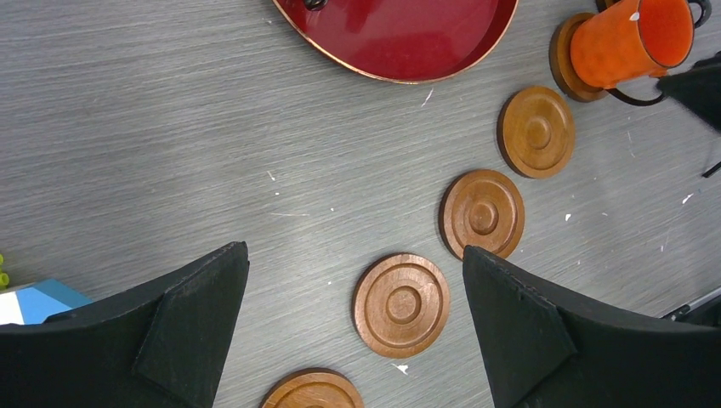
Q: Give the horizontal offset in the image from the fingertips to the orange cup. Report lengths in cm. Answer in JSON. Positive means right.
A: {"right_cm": 28.4}
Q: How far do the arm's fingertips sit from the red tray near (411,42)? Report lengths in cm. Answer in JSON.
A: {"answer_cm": 31.1}
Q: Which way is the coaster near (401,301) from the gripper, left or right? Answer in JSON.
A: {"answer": "right"}
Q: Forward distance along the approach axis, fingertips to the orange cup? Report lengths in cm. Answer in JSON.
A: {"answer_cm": 28.9}
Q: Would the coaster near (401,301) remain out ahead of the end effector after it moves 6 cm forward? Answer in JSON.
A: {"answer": true}
